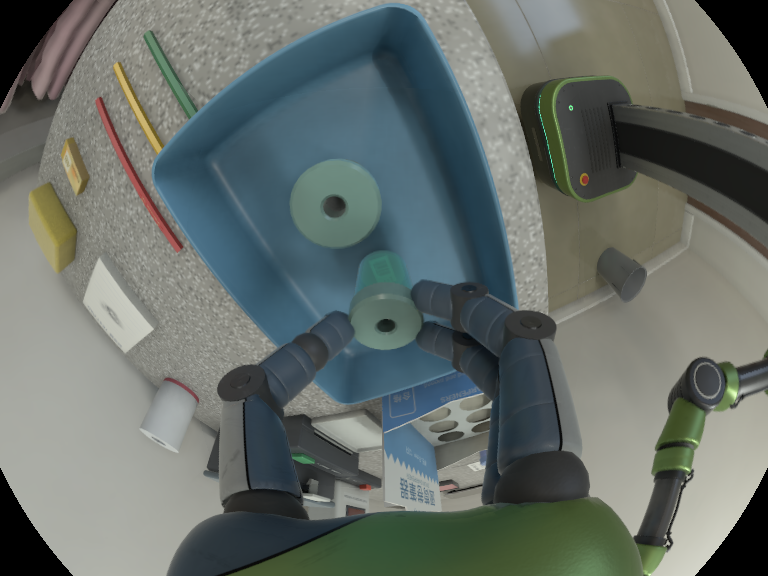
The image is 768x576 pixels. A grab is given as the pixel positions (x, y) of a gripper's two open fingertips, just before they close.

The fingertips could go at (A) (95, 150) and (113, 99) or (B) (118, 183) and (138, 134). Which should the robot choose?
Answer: B

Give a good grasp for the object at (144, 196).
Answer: [[125, 177], [138, 156]]

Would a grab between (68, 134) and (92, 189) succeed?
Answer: Yes

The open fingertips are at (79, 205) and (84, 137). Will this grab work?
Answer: Yes

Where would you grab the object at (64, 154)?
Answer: [[73, 194], [83, 134]]

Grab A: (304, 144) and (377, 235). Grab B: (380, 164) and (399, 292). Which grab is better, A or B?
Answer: A

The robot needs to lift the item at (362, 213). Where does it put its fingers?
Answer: [[288, 170], [393, 216]]

